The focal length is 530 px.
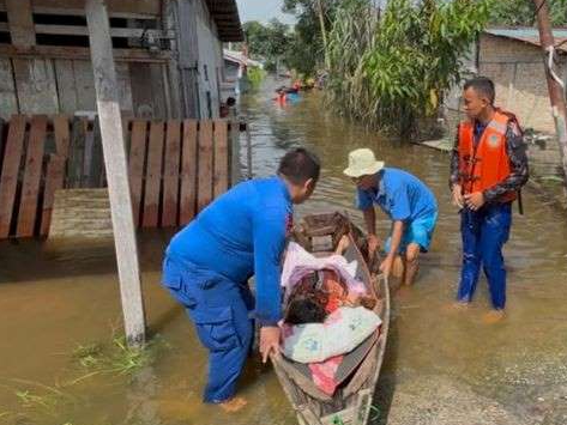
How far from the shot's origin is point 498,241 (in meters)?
4.32

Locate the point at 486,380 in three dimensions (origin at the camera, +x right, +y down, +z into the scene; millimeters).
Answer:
(1516, 1257, 3902)

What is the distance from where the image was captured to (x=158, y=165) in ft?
24.1

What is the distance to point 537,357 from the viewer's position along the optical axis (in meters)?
4.13

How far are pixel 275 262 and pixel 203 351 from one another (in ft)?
6.22

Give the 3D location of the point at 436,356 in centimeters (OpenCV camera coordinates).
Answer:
(126, 118, 429)

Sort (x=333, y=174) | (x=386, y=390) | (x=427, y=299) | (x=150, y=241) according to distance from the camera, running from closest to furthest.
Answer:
(x=386, y=390) → (x=427, y=299) → (x=150, y=241) → (x=333, y=174)

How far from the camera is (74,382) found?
13.9ft

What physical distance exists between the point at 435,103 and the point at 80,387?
1148 centimetres

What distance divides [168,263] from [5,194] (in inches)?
190

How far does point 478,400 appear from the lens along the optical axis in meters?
3.68

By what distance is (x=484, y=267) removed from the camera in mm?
4578

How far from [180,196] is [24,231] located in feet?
6.56

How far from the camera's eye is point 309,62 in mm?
34980

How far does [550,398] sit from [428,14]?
1131 centimetres

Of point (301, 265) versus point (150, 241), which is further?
point (150, 241)

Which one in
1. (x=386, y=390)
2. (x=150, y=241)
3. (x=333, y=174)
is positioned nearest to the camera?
(x=386, y=390)

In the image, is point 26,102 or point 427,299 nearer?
point 427,299

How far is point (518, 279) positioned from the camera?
5625mm

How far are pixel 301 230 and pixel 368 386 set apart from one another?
2700 millimetres

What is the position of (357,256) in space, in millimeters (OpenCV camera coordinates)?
(685, 406, 4858)

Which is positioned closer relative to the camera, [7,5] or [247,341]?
[247,341]

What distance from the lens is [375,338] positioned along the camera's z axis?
3535 millimetres
